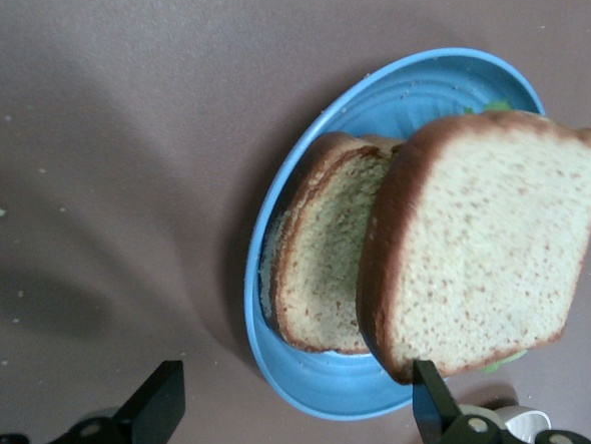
gripper to the blue plate located at (426, 86): go left or go right? right
gripper to the toast slice located at (484, 209): go left or go right? right
Determine the axial distance between the fingertips and the blue plate located at (426, 86). Use inches. approximately 1 inch
